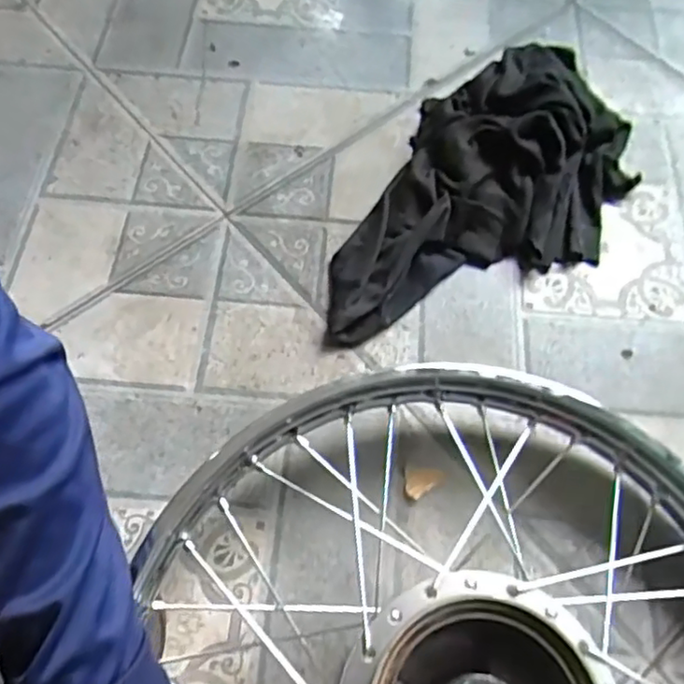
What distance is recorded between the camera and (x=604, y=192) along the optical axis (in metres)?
0.63

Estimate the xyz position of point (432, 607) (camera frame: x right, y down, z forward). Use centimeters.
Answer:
(5.5, 16.1, 39.3)

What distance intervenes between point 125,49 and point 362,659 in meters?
0.69

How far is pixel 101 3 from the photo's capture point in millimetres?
764

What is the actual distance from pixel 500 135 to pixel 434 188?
3.26 inches

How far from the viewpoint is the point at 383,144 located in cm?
64.5

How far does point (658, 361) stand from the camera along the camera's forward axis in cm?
56.0

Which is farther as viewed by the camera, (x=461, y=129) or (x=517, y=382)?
(x=461, y=129)

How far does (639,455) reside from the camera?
47.2cm

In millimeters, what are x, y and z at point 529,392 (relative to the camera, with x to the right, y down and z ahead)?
(138, 38, 479)

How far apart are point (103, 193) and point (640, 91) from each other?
56.9 centimetres

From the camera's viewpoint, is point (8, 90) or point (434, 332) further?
point (8, 90)

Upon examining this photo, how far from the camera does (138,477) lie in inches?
19.65

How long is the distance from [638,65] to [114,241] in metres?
0.59

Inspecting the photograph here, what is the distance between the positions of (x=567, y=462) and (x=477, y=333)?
0.13m

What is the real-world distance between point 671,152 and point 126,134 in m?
0.56

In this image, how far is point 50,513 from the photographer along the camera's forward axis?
28.3 cm

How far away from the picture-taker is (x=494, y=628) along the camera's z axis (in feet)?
1.44

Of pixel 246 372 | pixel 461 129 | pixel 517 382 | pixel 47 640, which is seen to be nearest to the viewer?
pixel 47 640

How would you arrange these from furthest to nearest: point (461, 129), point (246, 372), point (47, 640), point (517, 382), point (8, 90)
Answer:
1. point (8, 90)
2. point (461, 129)
3. point (246, 372)
4. point (517, 382)
5. point (47, 640)

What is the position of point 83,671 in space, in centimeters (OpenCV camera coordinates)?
(-11.3, 14.4, 28.4)

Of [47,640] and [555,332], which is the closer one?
[47,640]

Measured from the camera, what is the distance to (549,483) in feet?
1.69
